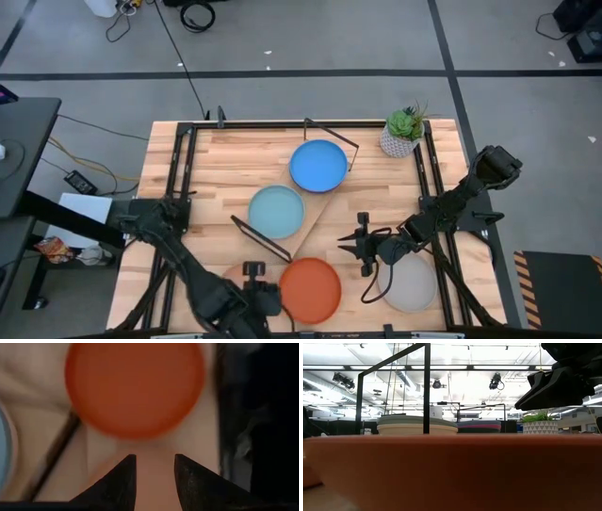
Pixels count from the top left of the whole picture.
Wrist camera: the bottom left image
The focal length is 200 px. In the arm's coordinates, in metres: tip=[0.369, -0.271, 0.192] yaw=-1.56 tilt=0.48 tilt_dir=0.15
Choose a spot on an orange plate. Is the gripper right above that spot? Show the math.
Orange plate: at (135, 375)
Going straight down, the gripper lands at: (156, 458)
Offset right in the picture ≈ -0.030 m
Offset up in the picture ≈ 0.122 m
Picture right, in the arm's axes = (cos(yaw), sin(yaw)) = (cos(-1.56), sin(-1.56)) = (0.011, -1.000)
Picture up, in the arm's axes = (-sin(yaw), cos(yaw)) = (1.000, 0.011)
Move = offset right · picture right + offset up · picture up = -0.030 · (0.011, -1.000) + 0.122 · (1.000, 0.011) = (0.122, 0.031) m
Goal = tip + move = (0.369, -0.271) + (0.122, 0.031) = (0.491, -0.240) m
Length of the move = √(0.122² + 0.031²) = 0.126 m
Lined up (within 0.02 m)? 0.126 ≥ 0.02, so no
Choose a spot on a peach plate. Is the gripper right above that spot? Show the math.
Peach plate: at (154, 498)
Going straight down, the gripper lands at: (156, 458)
Offset right in the picture ≈ -0.006 m
Offset up in the picture ≈ -0.058 m
Picture right, in the arm's axes = (cos(yaw), sin(yaw)) = (cos(-1.56), sin(-1.56)) = (0.011, -1.000)
Picture up, in the arm's axes = (-sin(yaw), cos(yaw)) = (1.000, 0.011)
Move = offset right · picture right + offset up · picture up = -0.006 · (0.011, -1.000) + (-0.058) · (1.000, 0.011) = (-0.058, 0.005) m
Goal = tip + move = (0.369, -0.271) + (-0.058, 0.005) = (0.311, -0.266) m
Length of the move = √((-0.058)² + 0.005²) = 0.058 m
Lined up (within 0.02 m)? 0.058 ≥ 0.02, so no
